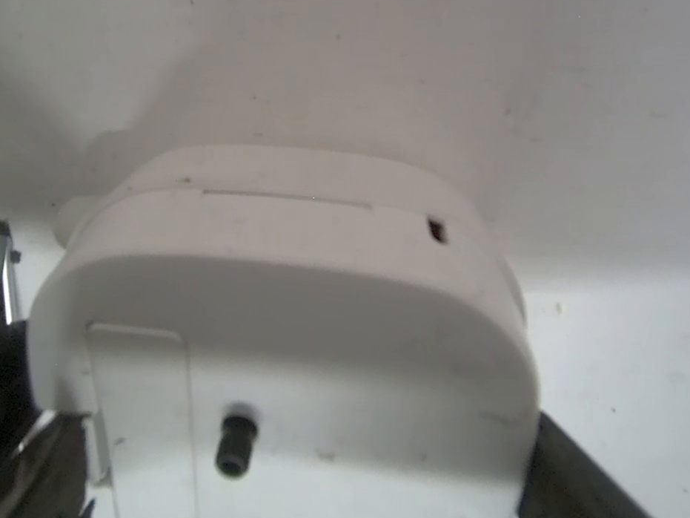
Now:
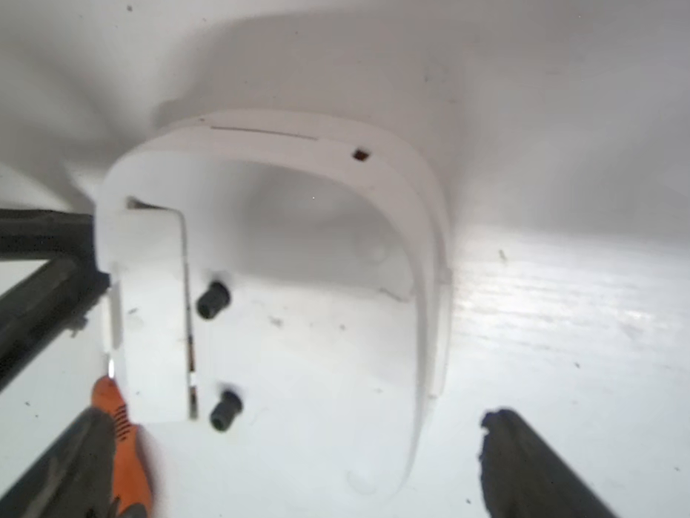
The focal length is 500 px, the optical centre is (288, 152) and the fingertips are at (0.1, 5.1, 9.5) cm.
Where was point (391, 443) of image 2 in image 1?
out of view
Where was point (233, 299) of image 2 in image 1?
[261, 433]
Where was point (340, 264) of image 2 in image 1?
[428, 387]
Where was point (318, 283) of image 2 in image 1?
[392, 410]
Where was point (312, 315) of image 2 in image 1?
[380, 445]
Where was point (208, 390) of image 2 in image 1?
out of view
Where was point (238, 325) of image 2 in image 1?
[267, 461]
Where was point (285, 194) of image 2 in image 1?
[354, 307]
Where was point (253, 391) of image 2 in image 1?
out of view
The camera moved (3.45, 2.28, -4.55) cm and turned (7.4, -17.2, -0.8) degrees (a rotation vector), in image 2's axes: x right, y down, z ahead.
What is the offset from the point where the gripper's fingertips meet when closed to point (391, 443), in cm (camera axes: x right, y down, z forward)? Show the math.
In image 1: out of view, so can't triangulate
Estimated depth ≈ 11.6 cm
Right of the camera ≈ 2.4 cm
Down from the camera ≈ 6.3 cm
From the fingertips = (right, down, depth) − fingertips = (2.4, 6.3, 11.6) − (0.1, 5.1, 9.5) = (2.3, 1.2, 2.1) cm
Between the fingers? no
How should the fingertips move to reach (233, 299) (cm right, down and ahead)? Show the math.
In image 1: (261, 433)
Lens distortion: small
With the camera's turn undone = (261, 433) rotated by (-7.4, 17.2, 0.8) degrees = (413, 536)
Parallax in y = 536 − 299 = 237 px
Pixels from centre = 536 − 152 = 384 px
Depth = (focal length × move down − pixels from centre × move ahead) / parallax = (500 × 2.28 − 384 × (-4.55)) / 237 = (1140 − (-1747.2)) / 237 = 2887.2 / 237 = 12.2 cm
Right of the camera ≈ -1.4 cm
Down from the camera ≈ 3.4 cm
From the fingertips = (right, down, depth) − fingertips = (-1.4, 3.4, 12.2) − (0.1, 5.1, 9.5) = (-1.5, -1.7, 2.7) cm
Between the fingers? no
